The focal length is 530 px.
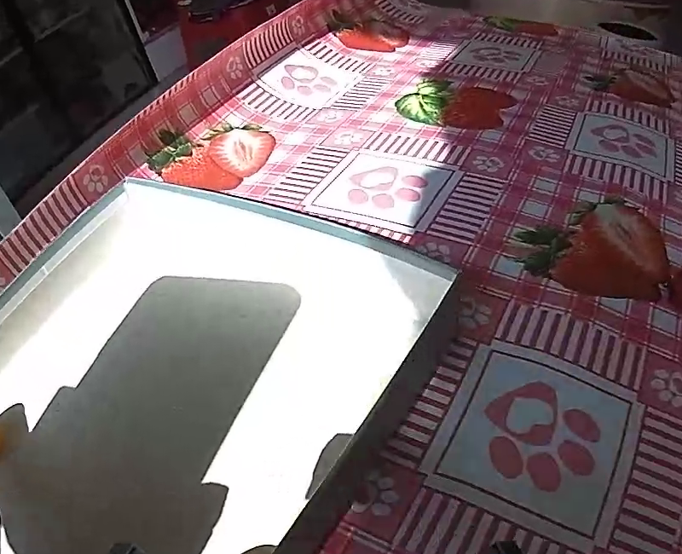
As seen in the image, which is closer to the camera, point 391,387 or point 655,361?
point 391,387

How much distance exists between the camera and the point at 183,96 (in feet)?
1.15

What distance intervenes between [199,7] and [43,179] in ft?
2.86

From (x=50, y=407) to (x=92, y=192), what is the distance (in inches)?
5.77

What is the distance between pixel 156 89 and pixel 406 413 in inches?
83.78

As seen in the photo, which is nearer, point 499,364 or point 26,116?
point 499,364

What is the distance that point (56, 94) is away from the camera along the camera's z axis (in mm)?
1611

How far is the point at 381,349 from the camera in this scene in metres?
0.21

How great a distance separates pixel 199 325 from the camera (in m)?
0.24

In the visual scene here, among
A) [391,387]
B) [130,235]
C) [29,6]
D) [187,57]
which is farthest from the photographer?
[187,57]

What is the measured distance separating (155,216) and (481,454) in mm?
212

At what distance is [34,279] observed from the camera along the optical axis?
0.25 m

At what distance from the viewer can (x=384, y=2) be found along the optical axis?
0.53 metres

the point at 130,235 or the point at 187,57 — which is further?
the point at 187,57

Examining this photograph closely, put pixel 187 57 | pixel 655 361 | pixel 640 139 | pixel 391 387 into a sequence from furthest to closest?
1. pixel 187 57
2. pixel 640 139
3. pixel 655 361
4. pixel 391 387

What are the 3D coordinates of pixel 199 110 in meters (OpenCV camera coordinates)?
(-0.100, -0.127, 0.364)

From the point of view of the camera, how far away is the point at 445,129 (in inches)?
13.60

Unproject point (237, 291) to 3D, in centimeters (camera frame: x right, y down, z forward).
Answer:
(-4.9, 0.6, 25.0)

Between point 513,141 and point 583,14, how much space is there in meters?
1.42

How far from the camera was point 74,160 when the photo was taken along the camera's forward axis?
1.68 metres

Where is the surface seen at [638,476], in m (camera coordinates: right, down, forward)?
(0.111, 0.065, 0.160)

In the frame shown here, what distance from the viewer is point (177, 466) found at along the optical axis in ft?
0.61

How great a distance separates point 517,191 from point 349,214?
96mm
